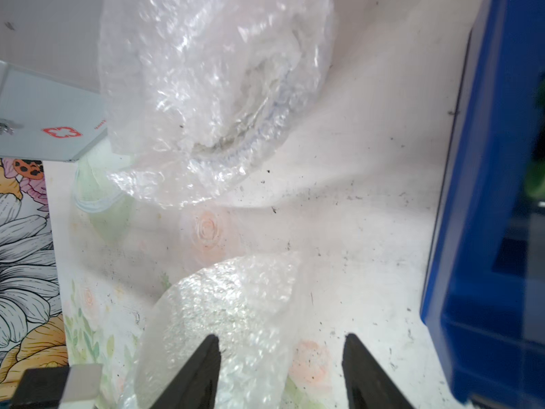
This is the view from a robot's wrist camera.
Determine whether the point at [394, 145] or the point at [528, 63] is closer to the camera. the point at [528, 63]
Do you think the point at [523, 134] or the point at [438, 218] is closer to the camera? the point at [523, 134]
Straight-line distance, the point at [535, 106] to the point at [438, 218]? around 75 millimeters
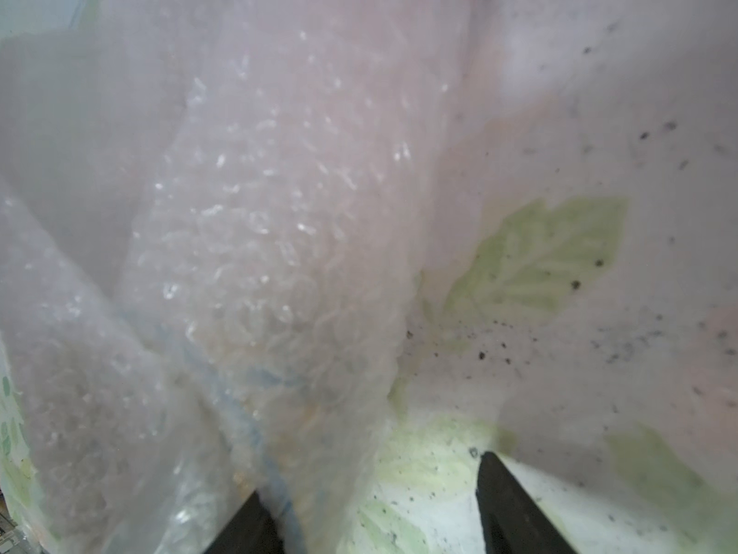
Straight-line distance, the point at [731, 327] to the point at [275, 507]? around 114 millimeters
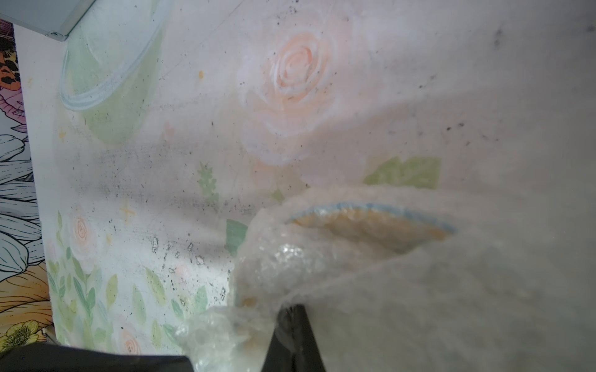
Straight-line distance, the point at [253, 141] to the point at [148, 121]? around 127 millimeters
